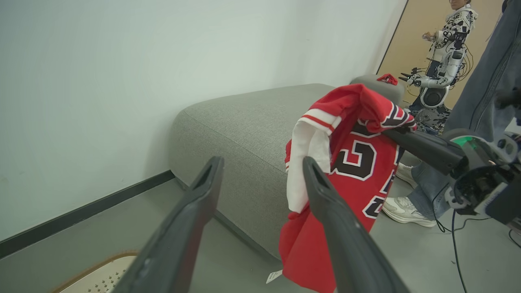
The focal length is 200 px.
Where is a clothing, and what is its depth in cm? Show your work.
Pixel: (353, 113)
Endpoints: (289, 278), (371, 90)
Apparent size = sqrt((371 - 289)^2 + (278 - 90)^2) = 205 px
Physical size: about 20.8 cm
Distance from the camera = focal length * physical size / apparent size = 200 * 20.8 / 205 = 20.3 cm
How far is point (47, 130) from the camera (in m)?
0.405
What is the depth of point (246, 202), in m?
0.478
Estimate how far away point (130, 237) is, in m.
0.545
